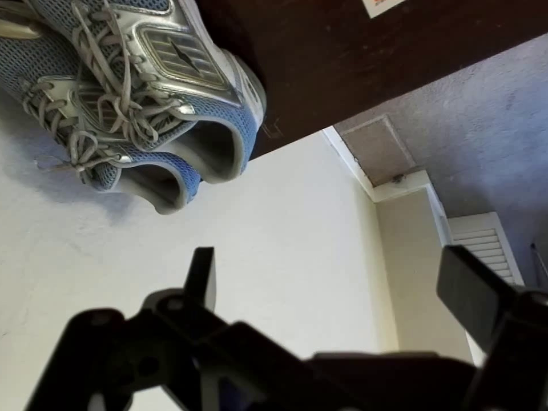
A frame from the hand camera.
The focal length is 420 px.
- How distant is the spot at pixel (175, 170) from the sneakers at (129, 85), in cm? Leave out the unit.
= 11.8
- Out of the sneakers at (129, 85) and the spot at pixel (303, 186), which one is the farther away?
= spot at pixel (303, 186)
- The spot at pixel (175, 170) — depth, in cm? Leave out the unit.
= 42.3
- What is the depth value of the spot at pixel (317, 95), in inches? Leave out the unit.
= 18.0
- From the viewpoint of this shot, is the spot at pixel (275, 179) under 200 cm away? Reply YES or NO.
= YES
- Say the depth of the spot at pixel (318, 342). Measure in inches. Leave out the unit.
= 37.5
